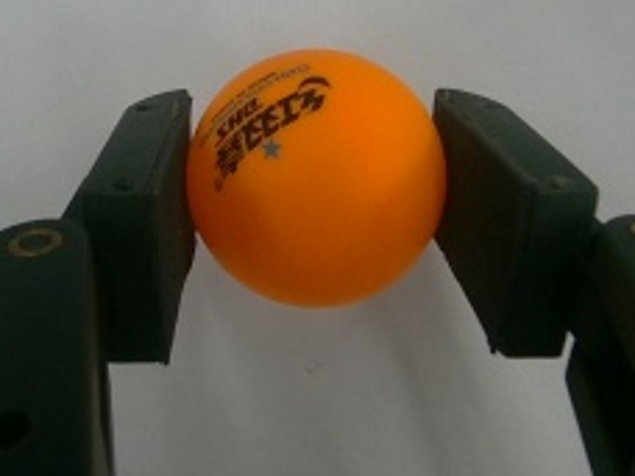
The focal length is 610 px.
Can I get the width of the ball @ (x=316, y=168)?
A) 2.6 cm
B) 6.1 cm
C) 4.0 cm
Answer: C
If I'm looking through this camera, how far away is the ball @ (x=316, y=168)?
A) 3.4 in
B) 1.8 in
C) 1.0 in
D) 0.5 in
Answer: A
